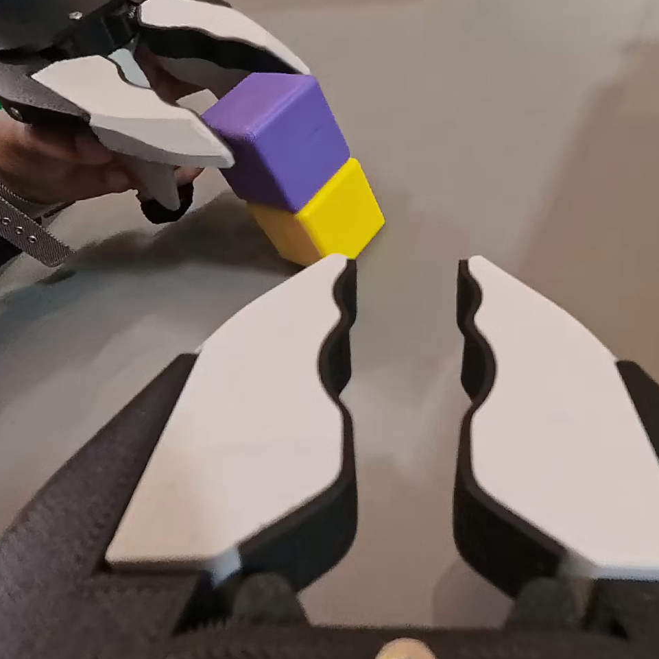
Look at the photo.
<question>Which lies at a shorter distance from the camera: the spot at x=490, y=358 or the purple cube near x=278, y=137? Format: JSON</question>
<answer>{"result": "spot at x=490, y=358"}</answer>
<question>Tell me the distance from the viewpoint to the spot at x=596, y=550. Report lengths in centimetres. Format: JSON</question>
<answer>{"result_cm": 6.3}</answer>
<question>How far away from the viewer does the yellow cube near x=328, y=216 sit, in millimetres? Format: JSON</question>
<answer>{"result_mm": 249}</answer>
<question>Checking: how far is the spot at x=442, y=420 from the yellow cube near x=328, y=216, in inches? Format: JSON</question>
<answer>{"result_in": 4.1}</answer>
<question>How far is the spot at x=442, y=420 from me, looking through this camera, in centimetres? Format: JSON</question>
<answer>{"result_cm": 20.5}</answer>
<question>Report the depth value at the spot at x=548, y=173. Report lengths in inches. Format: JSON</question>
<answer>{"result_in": 9.6}</answer>
